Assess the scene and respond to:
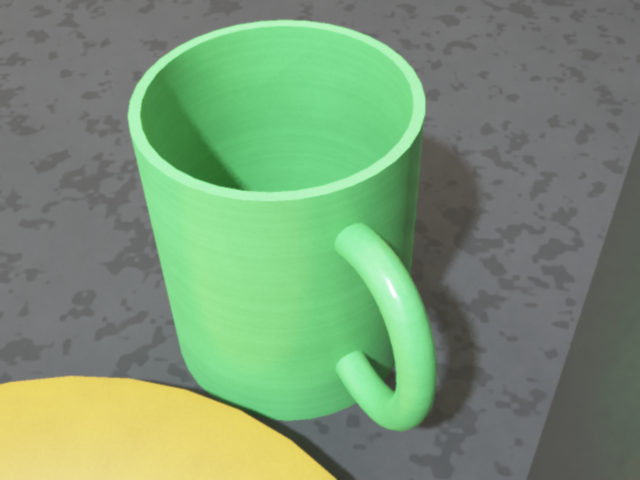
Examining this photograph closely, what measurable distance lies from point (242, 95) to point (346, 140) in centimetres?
3.7

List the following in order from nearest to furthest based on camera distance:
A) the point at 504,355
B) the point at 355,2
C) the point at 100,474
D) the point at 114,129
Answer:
the point at 100,474 → the point at 504,355 → the point at 114,129 → the point at 355,2

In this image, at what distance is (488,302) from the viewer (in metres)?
0.29

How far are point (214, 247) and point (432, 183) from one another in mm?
149

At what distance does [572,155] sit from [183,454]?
205 millimetres

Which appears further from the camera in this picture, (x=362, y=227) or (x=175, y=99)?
(x=175, y=99)

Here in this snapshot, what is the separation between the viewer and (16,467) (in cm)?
24.1

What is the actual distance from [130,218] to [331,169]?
0.299ft

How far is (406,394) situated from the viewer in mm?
204

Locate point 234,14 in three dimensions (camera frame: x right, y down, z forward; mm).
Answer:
(-44, -116, 430)

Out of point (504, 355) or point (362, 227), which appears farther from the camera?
point (504, 355)

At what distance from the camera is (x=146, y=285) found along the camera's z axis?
0.30 meters

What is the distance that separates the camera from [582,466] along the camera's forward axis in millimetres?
140

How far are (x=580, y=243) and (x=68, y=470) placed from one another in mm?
196

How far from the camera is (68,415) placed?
25.0 cm

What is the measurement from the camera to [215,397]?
0.27 metres

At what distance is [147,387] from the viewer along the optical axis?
254 mm

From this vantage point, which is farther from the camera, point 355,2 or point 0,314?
point 355,2

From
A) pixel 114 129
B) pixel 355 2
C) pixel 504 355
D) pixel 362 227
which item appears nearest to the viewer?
pixel 362 227

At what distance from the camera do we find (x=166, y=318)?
0.29 m

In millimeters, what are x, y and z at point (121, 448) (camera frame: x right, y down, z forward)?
(-58, 61, 244)

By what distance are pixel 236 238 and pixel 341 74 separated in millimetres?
74

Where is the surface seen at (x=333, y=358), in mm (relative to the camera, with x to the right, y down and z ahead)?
(4, 35, 243)
